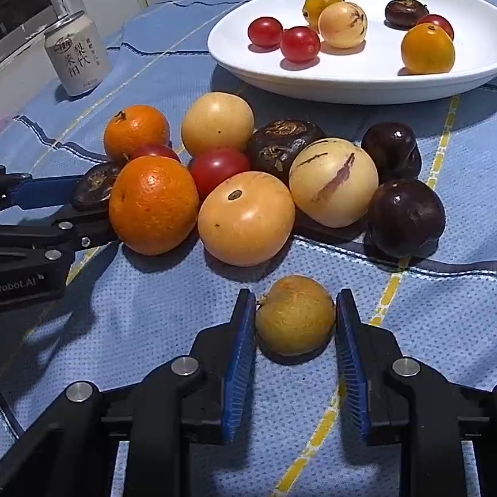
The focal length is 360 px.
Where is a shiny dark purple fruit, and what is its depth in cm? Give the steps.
Location: (404, 211)
Endpoints: (406, 179), (406, 257)
Apparent span = 257 - 179 = 78 px
Actual span ~ 3.1 cm
Distance from the camera = focal length * actual span / apparent span = 360 * 3.1 / 78 = 14.3 cm
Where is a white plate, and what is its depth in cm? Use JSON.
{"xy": [488, 37], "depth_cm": 24.3}
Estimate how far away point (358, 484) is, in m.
0.089
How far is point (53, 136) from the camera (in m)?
0.284
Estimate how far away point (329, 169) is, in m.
0.142
